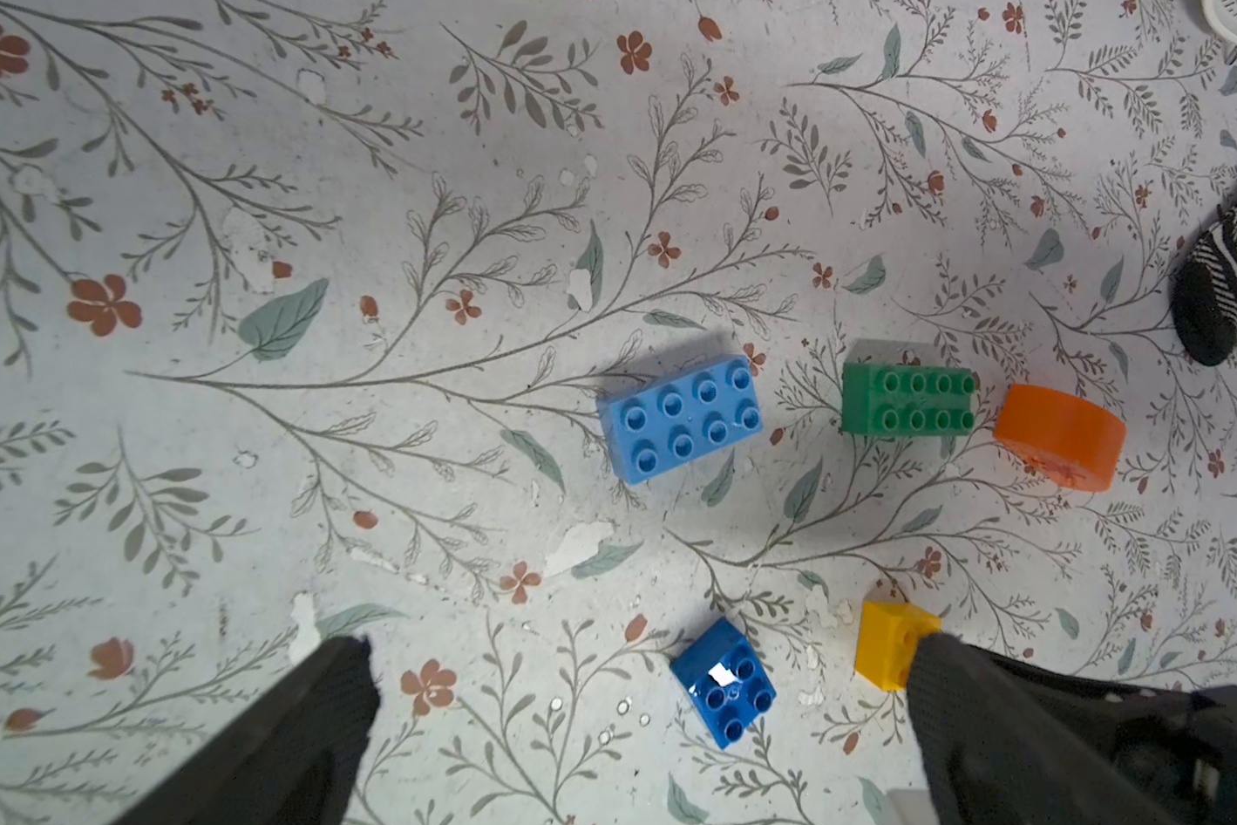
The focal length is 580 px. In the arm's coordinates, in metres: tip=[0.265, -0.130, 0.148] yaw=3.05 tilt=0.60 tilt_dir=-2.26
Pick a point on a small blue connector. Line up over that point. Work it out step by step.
Small blue connector: pixel (693, 414)
Where the gripper would land: (524, 479)
Offset right in the image ≈ 0.064 m
Offset up in the image ≈ 0.024 m
Image right, in the arm's axes = (cos(yaw), sin(yaw)) = (cos(3.05), sin(3.05)) = (-0.996, 0.091)
Image up, in the arm's axes = (-sin(yaw), cos(yaw)) = (-0.091, -0.996)
Move = offset right * image right + offset up * image up = 0.064 * (-0.996, 0.091) + 0.024 * (-0.091, -0.996) = (-0.066, -0.018) m
New position = tip + move = (0.265, -0.130) + (-0.066, -0.018) = (0.199, -0.148) m
Distance to move = sqrt((-0.066)^2 + (-0.018)^2) = 0.068 m
Lined up already (within 0.02 m)? 0.068 >= 0.02, so no
